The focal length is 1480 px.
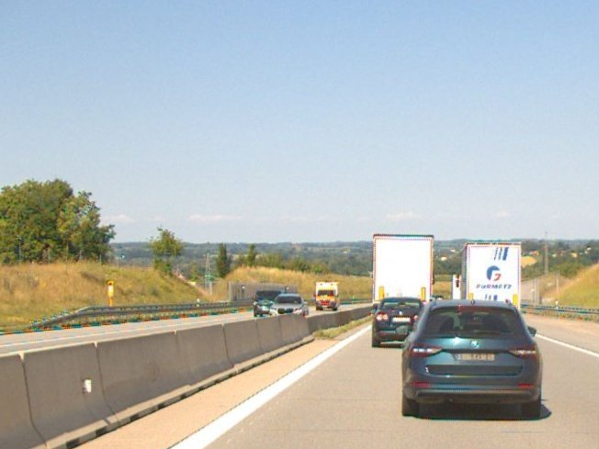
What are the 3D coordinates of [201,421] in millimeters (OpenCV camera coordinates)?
(-1194, 2323, 18409)

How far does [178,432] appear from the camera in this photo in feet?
55.5

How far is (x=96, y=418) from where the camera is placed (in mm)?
16881

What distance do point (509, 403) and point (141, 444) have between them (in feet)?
13.8

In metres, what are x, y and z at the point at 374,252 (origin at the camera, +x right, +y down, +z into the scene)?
(3.21, 1.11, 63.26)

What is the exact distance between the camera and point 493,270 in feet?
225

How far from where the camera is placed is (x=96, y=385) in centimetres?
1689

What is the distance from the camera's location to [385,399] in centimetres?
2202

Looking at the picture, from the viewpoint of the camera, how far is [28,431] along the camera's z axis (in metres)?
14.3

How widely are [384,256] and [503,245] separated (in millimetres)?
8154

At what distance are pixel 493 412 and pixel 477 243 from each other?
49563 mm

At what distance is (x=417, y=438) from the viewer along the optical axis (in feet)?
52.8

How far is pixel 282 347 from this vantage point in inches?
1597

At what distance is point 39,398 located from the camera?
15.0 m

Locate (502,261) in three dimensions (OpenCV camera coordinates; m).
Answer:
(9.49, 1.60, 68.62)
